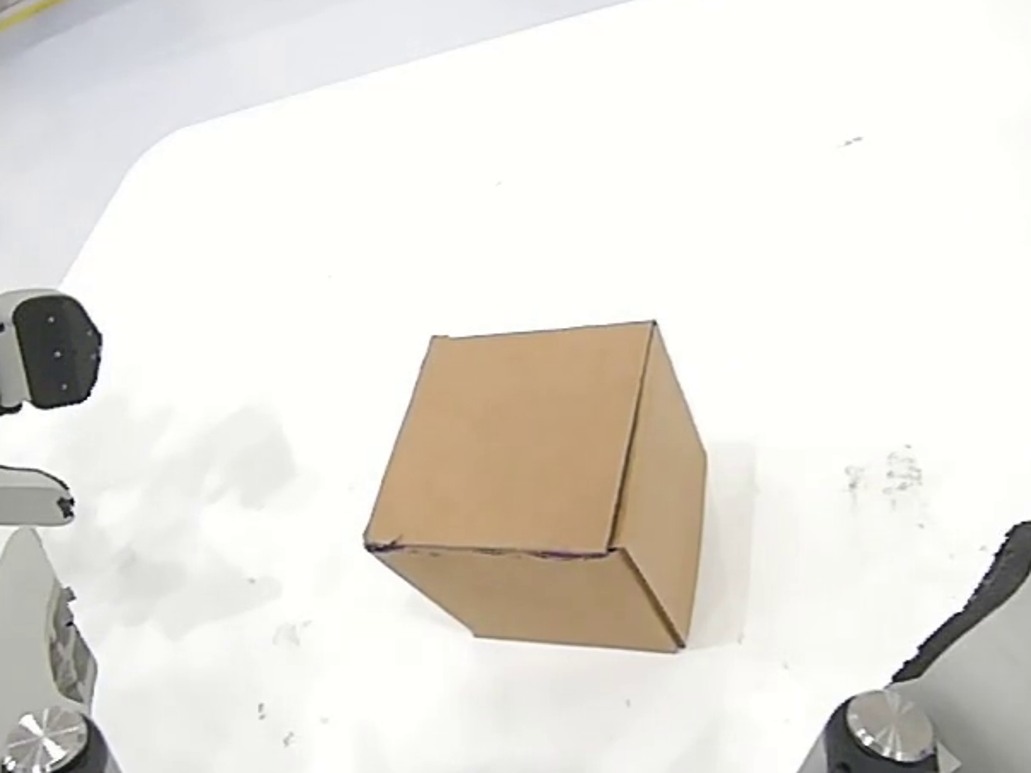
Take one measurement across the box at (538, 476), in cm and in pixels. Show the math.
Real span: about 10.6 cm
Opposite edges: (525, 638), (550, 331)
Span in the image = sqrt((550 - 525)^2 + (638 - 331)^2) = 308 px
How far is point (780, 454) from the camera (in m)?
0.297
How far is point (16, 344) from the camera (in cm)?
37.5
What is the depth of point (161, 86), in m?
2.366
